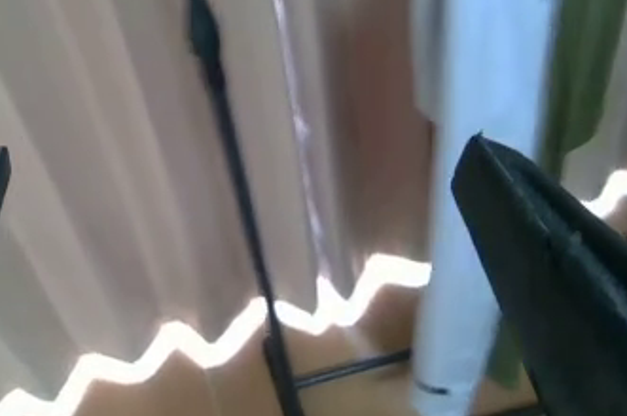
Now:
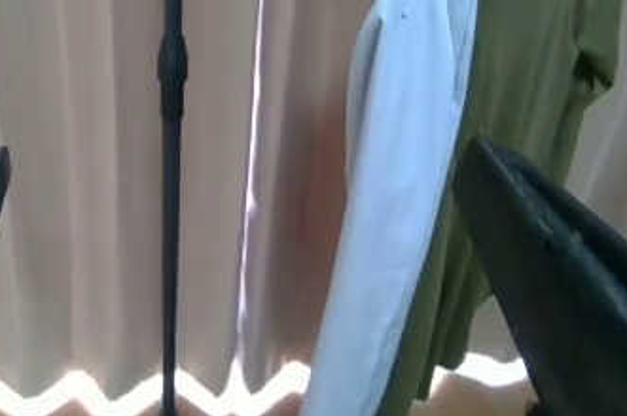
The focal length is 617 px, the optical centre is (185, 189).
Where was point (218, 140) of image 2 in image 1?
[253, 77]
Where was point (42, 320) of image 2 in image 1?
[125, 294]
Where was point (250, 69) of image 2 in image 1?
out of view
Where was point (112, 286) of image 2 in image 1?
[184, 245]
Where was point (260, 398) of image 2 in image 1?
[355, 301]
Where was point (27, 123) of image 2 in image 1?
[53, 120]
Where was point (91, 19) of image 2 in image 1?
out of view
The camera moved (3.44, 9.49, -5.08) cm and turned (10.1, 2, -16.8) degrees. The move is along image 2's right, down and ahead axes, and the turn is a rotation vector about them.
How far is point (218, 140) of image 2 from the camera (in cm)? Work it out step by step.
In image 1: (253, 77)
Lens distortion: small
Without the rotation = (253, 77) rotated by (-10.1, -2, 16.8) degrees = (244, 206)
Parallax in y = 206 - 140 = 66 px
Pixels from centre = 206 - 189 = 17 px
Depth = (focal length · move down - pixels from centre · move ahead) / parallax = (617 · 9.49 - 17 · (-5.08)) / 66 = (5855.33 - (-86.36)) / 66 = 5941.69 / 66 = 90.0 cm
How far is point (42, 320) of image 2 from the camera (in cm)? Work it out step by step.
In image 1: (125, 294)
Lens distortion: small
Without the rotation = (125, 294) rotated by (-10.1, -2, 16.8) degrees = (55, 383)
Parallax in y = 383 - 320 = 63 px
Pixels from centre = 383 - 189 = 194 px
Depth = (focal length · move down - pixels from centre · move ahead) / parallax = (617 · 9.49 - 194 · (-5.08)) / 63 = (5855.33 - (-985.52)) / 63 = 6840.85 / 63 = 108.6 cm
